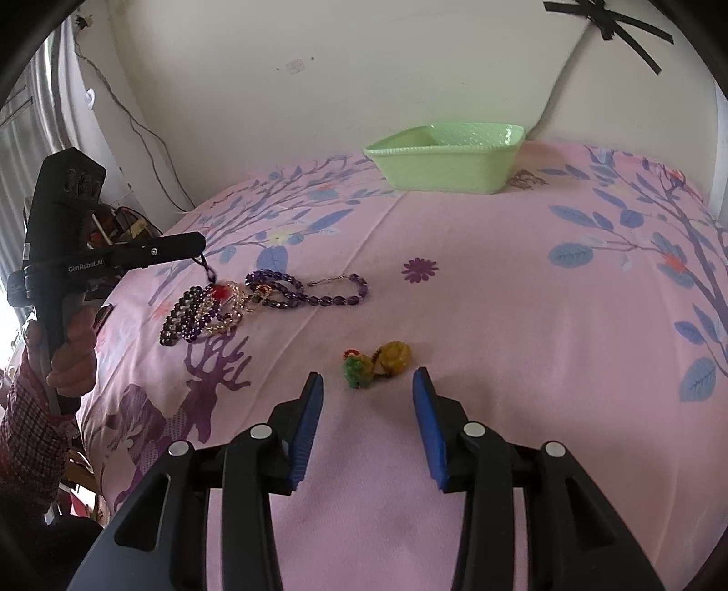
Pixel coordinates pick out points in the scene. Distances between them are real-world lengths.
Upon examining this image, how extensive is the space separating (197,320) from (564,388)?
279mm

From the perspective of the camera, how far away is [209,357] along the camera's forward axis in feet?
0.628

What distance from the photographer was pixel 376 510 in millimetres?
96

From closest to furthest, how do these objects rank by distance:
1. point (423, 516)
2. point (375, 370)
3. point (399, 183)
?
point (423, 516) < point (375, 370) < point (399, 183)

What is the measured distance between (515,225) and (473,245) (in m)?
0.047

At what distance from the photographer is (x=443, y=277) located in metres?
0.178

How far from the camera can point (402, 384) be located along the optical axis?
0.135m

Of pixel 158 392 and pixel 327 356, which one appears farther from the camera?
pixel 158 392

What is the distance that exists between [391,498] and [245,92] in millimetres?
651

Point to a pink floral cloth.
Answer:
(523, 318)

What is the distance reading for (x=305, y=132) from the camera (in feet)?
1.475

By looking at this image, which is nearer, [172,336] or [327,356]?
[327,356]

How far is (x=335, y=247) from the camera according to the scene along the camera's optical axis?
241 millimetres

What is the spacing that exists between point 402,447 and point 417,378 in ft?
0.108

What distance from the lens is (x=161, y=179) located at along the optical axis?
0.613 m

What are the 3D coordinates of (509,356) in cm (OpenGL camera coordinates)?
(7.2, -2.3, -12.6)

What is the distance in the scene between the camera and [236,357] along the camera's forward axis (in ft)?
0.596

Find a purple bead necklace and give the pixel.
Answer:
[318, 288]

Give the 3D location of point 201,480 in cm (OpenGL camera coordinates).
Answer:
(-4.9, -5.1, -6.2)
